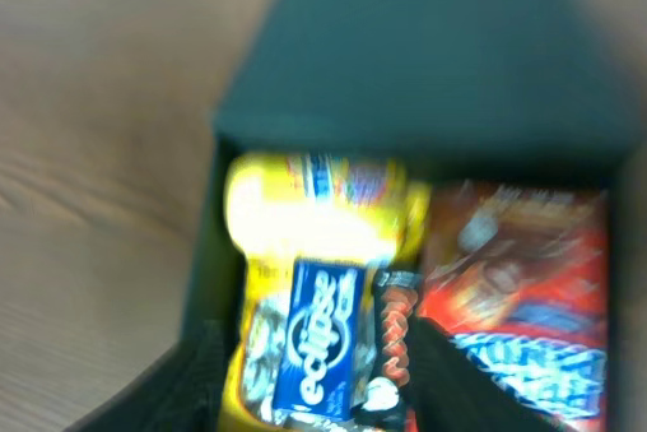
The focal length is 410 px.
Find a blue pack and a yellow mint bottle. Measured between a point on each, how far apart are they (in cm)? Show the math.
Blue pack: pixel (316, 376), depth ~ 20.2 cm
Yellow mint bottle: pixel (324, 208), depth ~ 20.7 cm
Gap in the image plane ~ 8.2 cm
Depth gap = 20.7 - 20.2 = 0.5 cm
Straight-line distance = sqrt(gap in the image plane**2 + depth gap**2) = sqrt(8.2**2 + 0.5**2) = 8.2 cm
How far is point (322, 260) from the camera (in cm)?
22.1
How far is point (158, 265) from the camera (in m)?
0.293
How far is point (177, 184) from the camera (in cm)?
30.3
